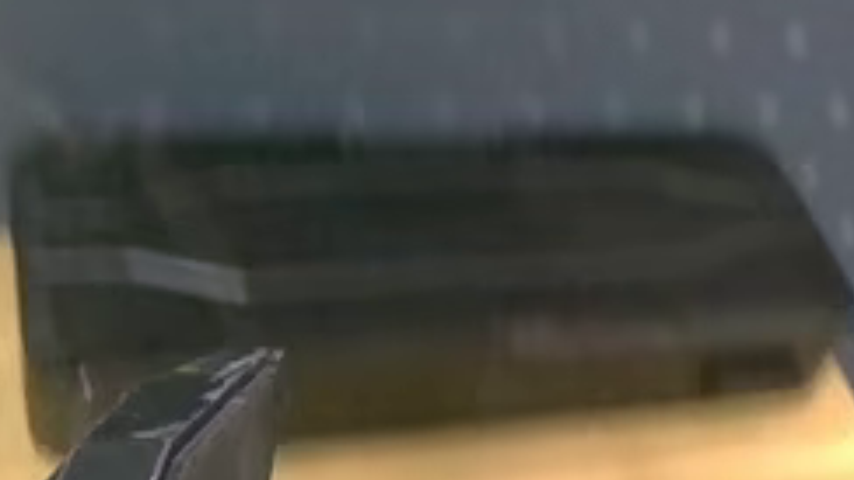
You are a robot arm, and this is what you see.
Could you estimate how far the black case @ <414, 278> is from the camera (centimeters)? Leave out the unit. 31.7
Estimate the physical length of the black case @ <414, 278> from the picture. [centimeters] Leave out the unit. 19.9
